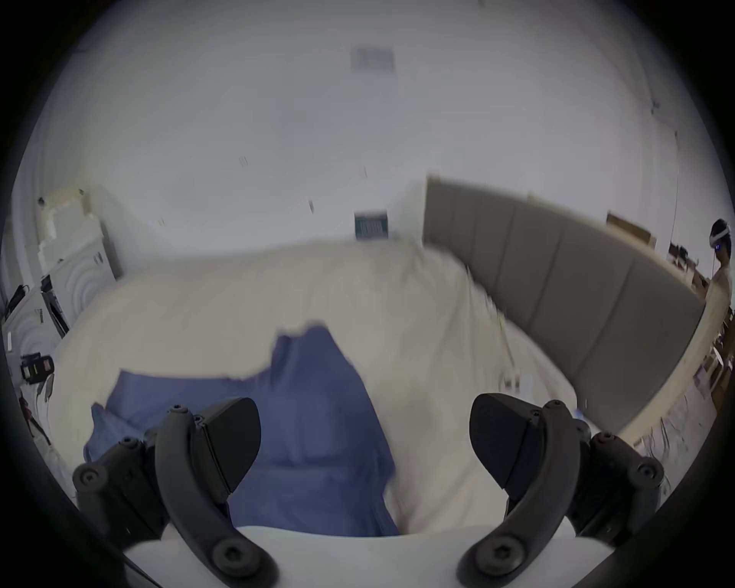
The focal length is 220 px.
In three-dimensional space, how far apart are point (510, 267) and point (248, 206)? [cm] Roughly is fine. 117 cm
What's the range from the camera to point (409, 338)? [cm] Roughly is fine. 48 cm
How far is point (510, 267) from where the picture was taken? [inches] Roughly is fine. 19 in
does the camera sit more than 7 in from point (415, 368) yes
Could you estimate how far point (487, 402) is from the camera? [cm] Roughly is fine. 8 cm
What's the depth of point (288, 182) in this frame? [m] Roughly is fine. 0.95 m
